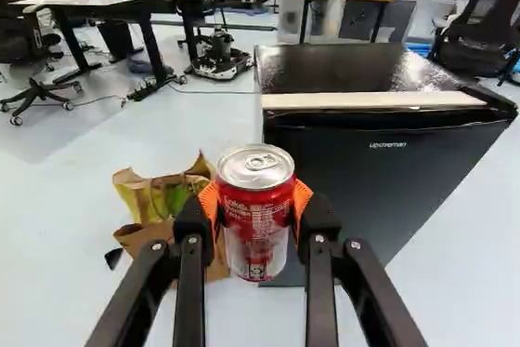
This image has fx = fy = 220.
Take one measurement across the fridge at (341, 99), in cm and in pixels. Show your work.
True size: about 59.4 cm
Endpoints: (278, 46), (452, 192)
Apparent size = sqrt((452 - 278)^2 + (192 - 46)^2) = 227 px
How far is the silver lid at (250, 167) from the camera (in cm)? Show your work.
True size: about 5.6 cm
Endpoints: (217, 167), (293, 167)
Apparent size = 293 - 217 = 76 px
Distance = focal length * true size / apparent size = 220 * 5.6 / 76 = 16.2 cm
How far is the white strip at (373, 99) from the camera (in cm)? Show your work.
True size: about 42.7 cm
Endpoints: (262, 101), (477, 98)
Apparent size = sqrt((477 - 262)^2 + (101 - 98)^2) = 215 px
Distance = focal length * true size / apparent size = 220 * 42.7 / 215 = 43.7 cm
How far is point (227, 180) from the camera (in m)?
0.15
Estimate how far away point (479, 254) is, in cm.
99.9
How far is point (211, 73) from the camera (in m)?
2.30
